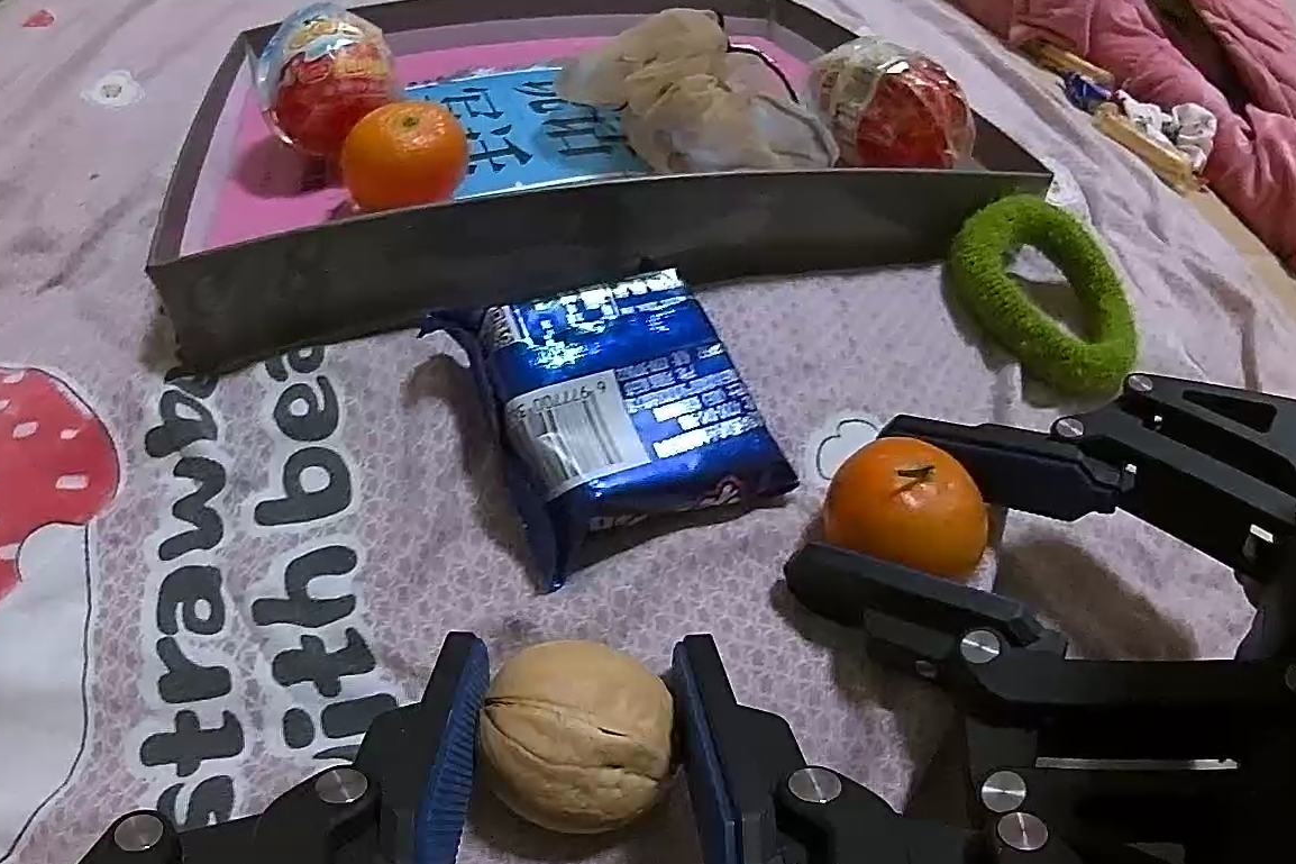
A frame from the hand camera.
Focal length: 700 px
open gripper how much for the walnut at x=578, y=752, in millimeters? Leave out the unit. 30
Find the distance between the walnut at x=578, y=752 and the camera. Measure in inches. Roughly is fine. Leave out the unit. 4
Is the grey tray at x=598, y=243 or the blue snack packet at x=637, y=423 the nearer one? blue snack packet
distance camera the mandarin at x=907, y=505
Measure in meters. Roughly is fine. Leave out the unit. 0.13
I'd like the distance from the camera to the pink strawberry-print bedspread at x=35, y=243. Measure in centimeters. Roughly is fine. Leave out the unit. 20
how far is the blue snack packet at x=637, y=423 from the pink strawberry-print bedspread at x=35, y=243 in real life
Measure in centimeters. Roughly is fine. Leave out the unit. 25
